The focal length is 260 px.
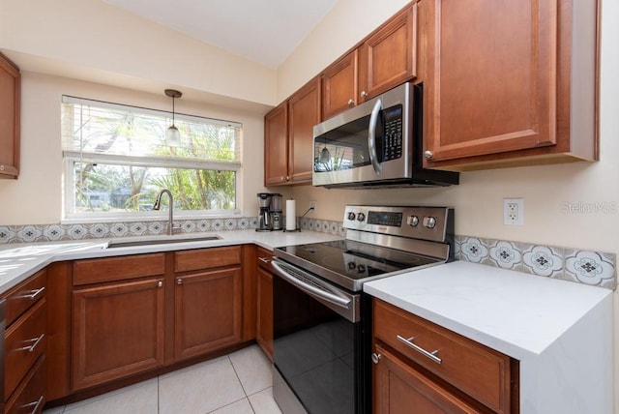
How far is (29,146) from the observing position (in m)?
1.84

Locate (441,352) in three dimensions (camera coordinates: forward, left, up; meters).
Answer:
(0.72, -0.36, -0.40)

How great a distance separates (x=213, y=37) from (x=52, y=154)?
150cm

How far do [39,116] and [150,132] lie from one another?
68 cm

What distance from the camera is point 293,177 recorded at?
222 centimetres

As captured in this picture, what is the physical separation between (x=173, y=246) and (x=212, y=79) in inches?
56.2

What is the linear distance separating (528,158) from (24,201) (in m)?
2.89

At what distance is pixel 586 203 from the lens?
938 mm

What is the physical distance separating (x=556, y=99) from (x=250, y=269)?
1907 mm

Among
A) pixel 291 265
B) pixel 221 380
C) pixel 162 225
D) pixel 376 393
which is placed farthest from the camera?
pixel 162 225

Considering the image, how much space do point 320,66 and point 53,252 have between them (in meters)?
2.06

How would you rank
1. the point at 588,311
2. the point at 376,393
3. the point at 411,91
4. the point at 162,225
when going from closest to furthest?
the point at 588,311
the point at 376,393
the point at 411,91
the point at 162,225

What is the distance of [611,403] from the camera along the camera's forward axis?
87cm

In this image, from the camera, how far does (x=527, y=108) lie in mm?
826

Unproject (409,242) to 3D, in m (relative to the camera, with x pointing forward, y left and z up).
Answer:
(1.44, -0.55, -0.19)

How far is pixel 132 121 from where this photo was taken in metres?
2.22

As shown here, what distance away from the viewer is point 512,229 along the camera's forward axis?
1133 mm

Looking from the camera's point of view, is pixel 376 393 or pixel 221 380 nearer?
pixel 376 393

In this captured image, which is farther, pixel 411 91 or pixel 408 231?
pixel 408 231

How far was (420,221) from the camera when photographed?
4.62 feet

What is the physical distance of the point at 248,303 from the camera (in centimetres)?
203

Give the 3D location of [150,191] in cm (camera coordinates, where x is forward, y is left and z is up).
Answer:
(229, 139, 14)

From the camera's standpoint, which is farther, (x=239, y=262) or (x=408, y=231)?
(x=239, y=262)
